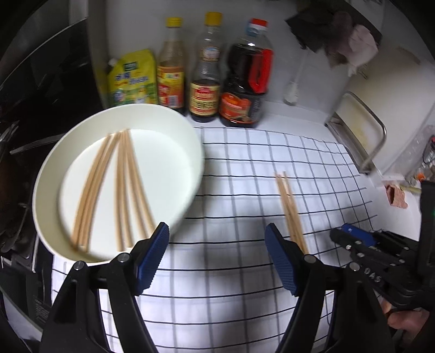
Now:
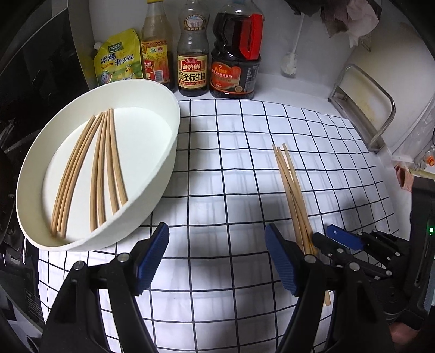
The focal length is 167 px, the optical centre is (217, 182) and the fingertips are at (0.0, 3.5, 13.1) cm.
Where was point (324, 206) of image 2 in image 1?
[317, 225]
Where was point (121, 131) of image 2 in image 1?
[140, 153]
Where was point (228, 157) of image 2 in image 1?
[237, 184]
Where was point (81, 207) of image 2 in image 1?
[105, 224]
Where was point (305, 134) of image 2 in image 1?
[303, 161]
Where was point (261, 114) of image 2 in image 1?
[265, 143]
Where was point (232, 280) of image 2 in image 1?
[242, 287]
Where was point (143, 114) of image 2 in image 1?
[160, 138]
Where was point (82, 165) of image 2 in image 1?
[103, 182]
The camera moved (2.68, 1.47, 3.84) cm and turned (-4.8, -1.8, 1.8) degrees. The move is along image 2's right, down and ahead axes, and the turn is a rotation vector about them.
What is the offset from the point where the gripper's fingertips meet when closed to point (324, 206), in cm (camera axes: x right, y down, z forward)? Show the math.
In image 1: (317, 225)
Lens distortion: too large to triangulate
Depth by eye ≈ 21.7 cm
Right of the camera ≈ 16.6 cm
Down from the camera ≈ 3.7 cm
From the fingertips = (right, down, depth) − fingertips = (16.6, 3.7, 21.7) − (0.0, 3.5, 13.1) = (16.6, 0.2, 8.6) cm
If I closed now, would that point be between the fingertips? no
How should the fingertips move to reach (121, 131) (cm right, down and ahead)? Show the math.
In image 1: (140, 153)
Lens distortion: too large to triangulate
Depth by eye ≈ 23.4 cm
Right of the camera ≈ -15.9 cm
Down from the camera ≈ -8.4 cm
From the fingertips = (right, down, depth) − fingertips = (-15.9, -8.4, 23.4) − (0.0, 3.5, 13.1) = (-15.9, -11.9, 10.3) cm
If I closed now, would that point be between the fingertips? no
